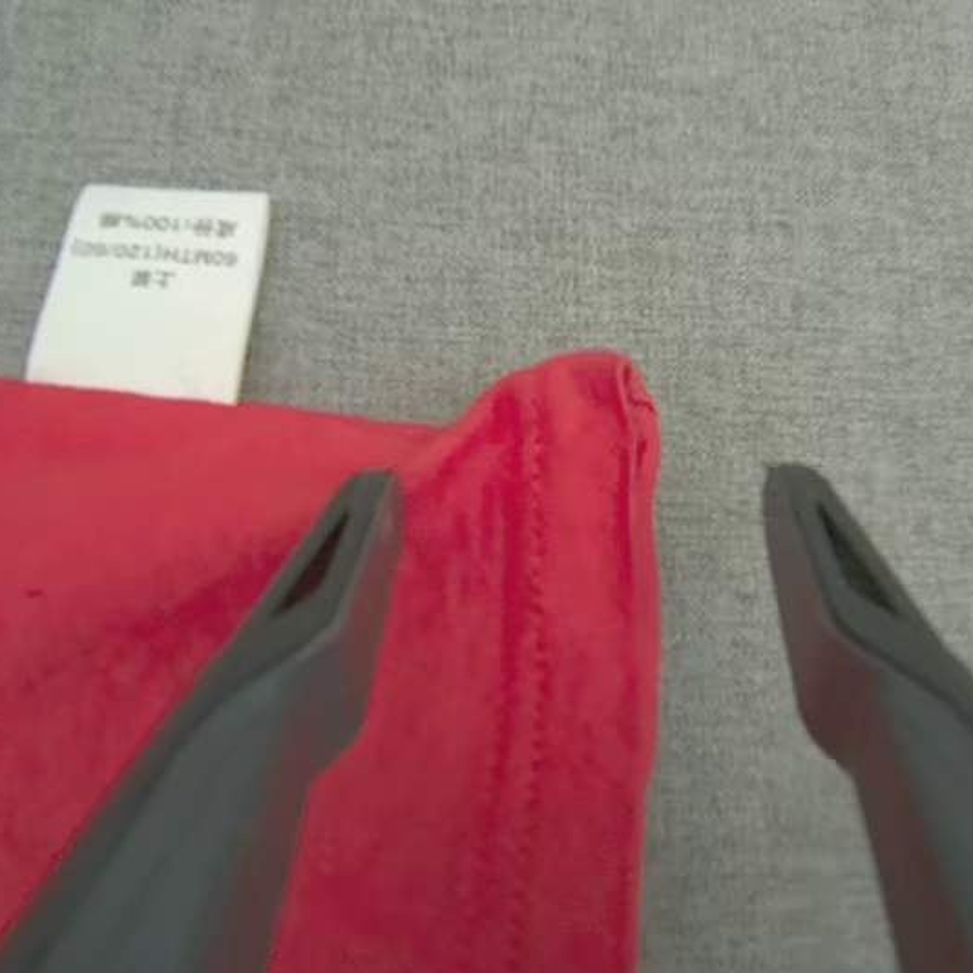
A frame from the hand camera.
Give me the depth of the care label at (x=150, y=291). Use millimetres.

Roughly 121 millimetres from the viewpoint.

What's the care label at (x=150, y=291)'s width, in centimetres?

Maybe 3 centimetres.

